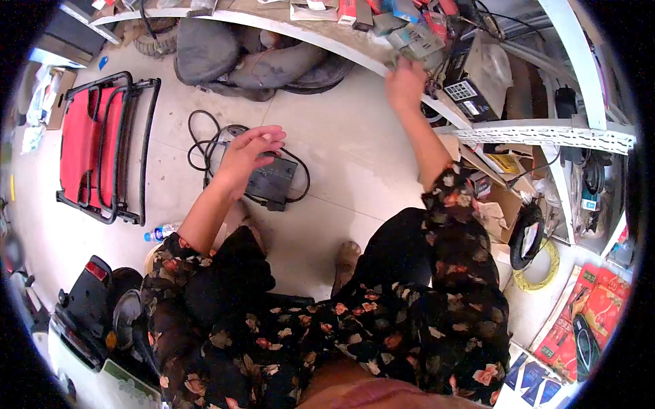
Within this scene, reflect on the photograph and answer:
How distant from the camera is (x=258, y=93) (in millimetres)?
565

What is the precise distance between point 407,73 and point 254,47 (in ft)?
1.467

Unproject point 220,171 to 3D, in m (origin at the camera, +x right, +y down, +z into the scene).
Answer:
(-0.147, -0.039, 0.284)

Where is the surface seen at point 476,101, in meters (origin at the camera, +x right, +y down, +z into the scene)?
(0.382, -0.238, 0.368)

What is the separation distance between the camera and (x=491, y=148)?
1.705 feet

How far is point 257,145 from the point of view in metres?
0.302

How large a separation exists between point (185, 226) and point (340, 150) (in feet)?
1.810

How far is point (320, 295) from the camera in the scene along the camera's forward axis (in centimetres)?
73.4

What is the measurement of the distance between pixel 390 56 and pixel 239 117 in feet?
1.558

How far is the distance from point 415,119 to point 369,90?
39.3cm

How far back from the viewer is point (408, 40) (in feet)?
1.123

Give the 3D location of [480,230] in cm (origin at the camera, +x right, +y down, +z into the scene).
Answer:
(24.8, 5.2, 25.5)

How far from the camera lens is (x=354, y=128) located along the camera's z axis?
2.247 ft

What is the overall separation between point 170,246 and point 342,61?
665 mm

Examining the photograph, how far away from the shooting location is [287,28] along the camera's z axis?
344 millimetres

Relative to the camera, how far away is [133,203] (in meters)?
0.465

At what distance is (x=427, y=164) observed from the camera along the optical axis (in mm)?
323

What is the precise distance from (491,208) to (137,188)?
1310 mm
